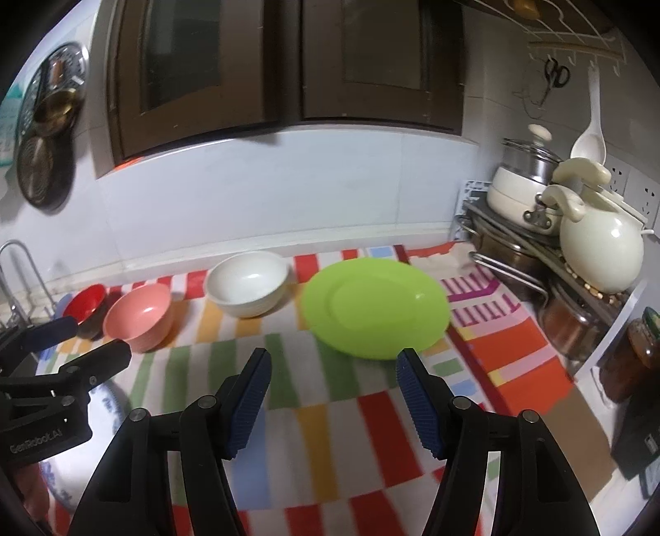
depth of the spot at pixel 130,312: 291 mm
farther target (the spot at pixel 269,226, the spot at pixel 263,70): the spot at pixel 269,226
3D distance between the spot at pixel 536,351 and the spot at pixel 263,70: 527 mm
